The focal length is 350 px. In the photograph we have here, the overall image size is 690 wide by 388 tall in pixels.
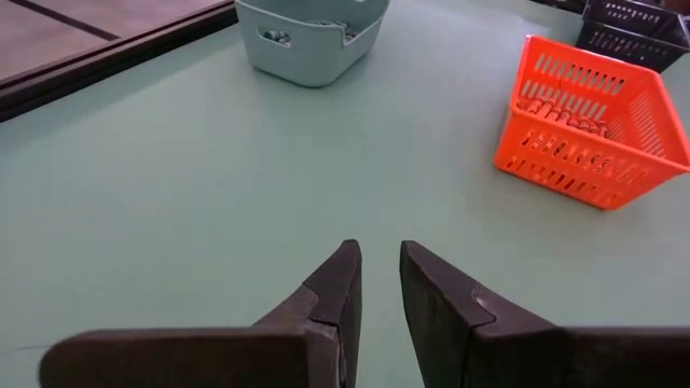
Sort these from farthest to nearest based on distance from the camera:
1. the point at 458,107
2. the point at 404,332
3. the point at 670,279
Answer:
the point at 458,107
the point at 670,279
the point at 404,332

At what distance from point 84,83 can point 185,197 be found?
0.549ft

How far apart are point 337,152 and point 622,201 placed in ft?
0.692

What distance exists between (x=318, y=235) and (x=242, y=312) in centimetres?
6.5

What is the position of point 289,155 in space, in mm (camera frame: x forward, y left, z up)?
(270, 45, 32)

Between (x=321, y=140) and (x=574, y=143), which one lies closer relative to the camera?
(x=574, y=143)

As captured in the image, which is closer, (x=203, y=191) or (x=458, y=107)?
(x=203, y=191)

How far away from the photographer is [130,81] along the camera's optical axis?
1.024 feet

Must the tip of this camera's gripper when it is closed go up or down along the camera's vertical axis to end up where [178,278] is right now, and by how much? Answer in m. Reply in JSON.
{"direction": "down", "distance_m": 0.028}

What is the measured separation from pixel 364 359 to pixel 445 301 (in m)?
0.127

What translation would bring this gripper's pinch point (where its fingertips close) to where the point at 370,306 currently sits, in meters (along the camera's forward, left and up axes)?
(0.087, -0.002, -0.042)

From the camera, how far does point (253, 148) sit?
0.273 meters

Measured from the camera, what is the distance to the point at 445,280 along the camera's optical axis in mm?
77

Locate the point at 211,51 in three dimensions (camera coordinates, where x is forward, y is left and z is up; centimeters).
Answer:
(35.7, 14.0, 15.0)

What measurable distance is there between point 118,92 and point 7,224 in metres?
0.141

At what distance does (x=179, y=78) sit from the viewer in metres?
0.320

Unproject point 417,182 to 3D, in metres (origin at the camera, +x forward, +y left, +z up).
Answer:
(0.267, -0.053, 0.011)

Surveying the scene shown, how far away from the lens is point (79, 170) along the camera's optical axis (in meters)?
0.241

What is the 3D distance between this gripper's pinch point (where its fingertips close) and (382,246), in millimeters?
116

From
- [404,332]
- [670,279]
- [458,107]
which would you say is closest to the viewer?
[404,332]

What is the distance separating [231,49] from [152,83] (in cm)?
9.2

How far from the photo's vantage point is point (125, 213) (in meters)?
0.222

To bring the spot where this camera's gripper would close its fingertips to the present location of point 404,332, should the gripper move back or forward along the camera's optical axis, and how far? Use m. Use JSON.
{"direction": "forward", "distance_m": 0.079}

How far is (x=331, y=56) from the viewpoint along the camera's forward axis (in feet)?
0.972

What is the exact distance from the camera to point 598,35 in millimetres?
401

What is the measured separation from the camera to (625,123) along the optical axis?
302 millimetres

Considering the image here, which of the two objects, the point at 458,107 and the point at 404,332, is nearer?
the point at 404,332
